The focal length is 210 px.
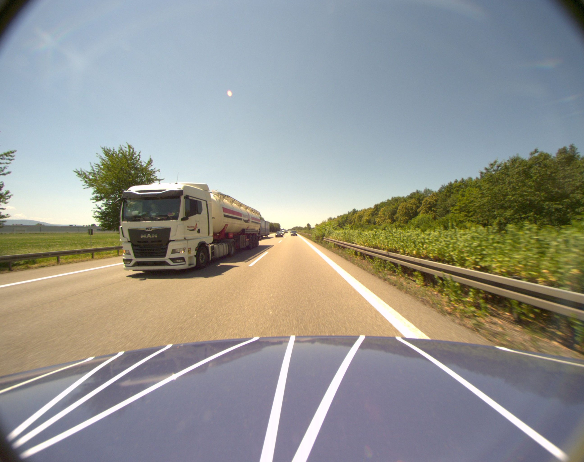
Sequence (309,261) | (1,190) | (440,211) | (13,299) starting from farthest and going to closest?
(440,211)
(1,190)
(309,261)
(13,299)

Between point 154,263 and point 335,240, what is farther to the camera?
point 335,240

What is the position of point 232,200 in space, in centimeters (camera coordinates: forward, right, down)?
(1321, -391, -210)

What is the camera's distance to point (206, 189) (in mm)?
9687

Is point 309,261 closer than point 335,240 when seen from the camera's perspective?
Yes

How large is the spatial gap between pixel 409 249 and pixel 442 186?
68466mm

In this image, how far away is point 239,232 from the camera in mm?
15508

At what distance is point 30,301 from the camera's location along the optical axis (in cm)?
542

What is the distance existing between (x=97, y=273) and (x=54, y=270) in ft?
10.9

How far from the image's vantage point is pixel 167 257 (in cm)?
738

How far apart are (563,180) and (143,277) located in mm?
47162

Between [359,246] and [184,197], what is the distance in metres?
7.89

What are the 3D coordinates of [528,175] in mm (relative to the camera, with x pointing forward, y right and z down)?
(27187, 31149, -7662)

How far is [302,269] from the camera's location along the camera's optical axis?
861 cm

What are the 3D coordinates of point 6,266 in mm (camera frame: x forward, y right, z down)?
(10947, -15304, 1791)

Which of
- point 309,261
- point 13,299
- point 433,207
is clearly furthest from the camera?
point 433,207

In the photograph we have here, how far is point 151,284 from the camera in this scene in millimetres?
6948

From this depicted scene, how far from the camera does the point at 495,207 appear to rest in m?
34.1

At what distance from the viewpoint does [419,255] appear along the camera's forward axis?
17.5 feet

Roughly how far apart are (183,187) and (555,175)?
4055 cm

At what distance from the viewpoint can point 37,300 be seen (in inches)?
217

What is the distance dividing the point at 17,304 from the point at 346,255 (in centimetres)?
1213

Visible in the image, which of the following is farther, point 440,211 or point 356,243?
point 440,211
